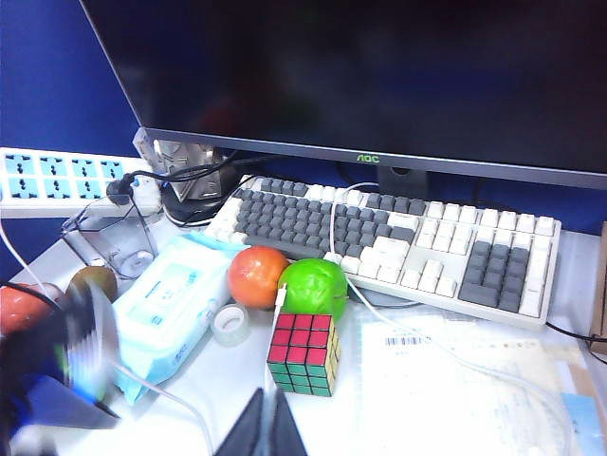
**Tell me the distance from the camera to the surface at column 34, row 192. I need it in mm.**
596 mm.

**camera to the surface at column 453, row 103 longer than camera to the surface at column 24, row 59?**
No.

**For this image, determine the depth of the surface at column 337, row 442. I need it in mm.**
405 mm.

**depth of the surface at column 125, row 218
I need it in mm.**
575 mm.

**From where this photo was taken, how far away is the surface at column 218, row 127? I need it in mm.**
506 mm.

**How far is the surface at column 349, row 280 away from the surface at column 125, row 218? I need it in mm.**
307 mm.

**Estimate the real-world distance between the surface at column 34, row 192 and the surface at column 453, row 103. I need it in mm.**
554 mm.

